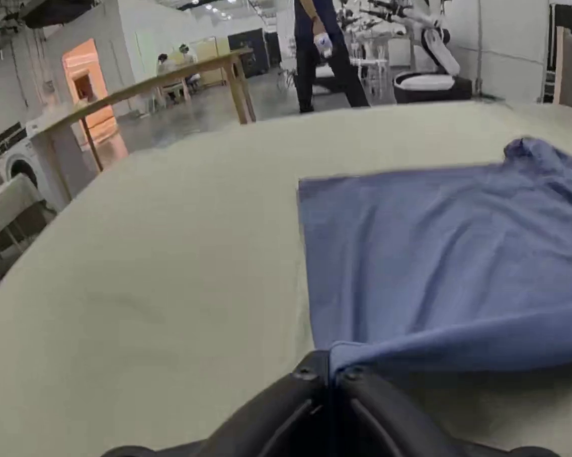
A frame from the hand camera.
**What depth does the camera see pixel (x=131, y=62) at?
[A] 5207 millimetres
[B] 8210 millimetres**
A

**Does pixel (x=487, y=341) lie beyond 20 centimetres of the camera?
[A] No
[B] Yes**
A

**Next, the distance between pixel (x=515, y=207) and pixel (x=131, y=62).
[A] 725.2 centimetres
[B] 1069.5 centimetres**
A

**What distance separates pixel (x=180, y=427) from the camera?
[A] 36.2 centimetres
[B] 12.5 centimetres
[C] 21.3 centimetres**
C

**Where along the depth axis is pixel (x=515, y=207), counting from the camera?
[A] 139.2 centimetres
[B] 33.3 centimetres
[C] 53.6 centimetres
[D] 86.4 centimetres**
B

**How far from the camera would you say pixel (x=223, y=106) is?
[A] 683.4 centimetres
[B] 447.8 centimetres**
B

